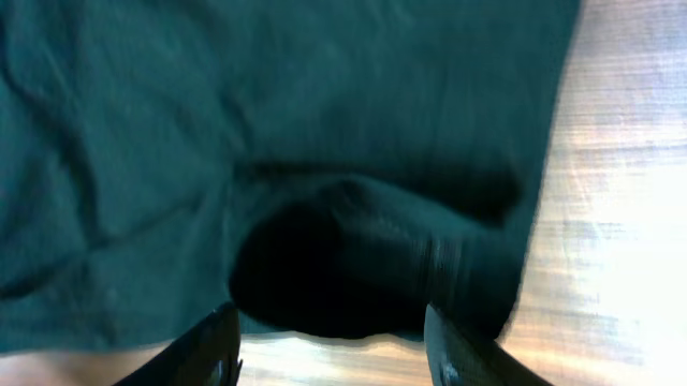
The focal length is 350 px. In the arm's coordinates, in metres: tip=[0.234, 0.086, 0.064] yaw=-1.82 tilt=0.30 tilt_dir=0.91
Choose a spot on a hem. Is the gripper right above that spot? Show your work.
Hem: at (376, 199)
Where the gripper would land: (384, 219)
Gap right in the image ≈ -0.004 m
Gap up in the image ≈ 0.009 m
Image right, in the arm's axes = (cos(yaw), sin(yaw)) = (cos(-1.82), sin(-1.82)) = (-0.247, -0.969)
Image up, in the arm's axes = (-sin(yaw), cos(yaw)) = (0.969, -0.247)
Move = gap right × image right + gap up × image up = -0.004 × (-0.247, -0.969) + 0.009 × (0.969, -0.247) = (0.010, 0.002) m
Target = tip + move = (0.234, 0.086) + (0.010, 0.002) = (0.244, 0.088) m
Distance to move = √(0.010² + 0.002²) = 0.010 m
Lined up (within 0.02 m)? 0.010 < 0.02, so yes
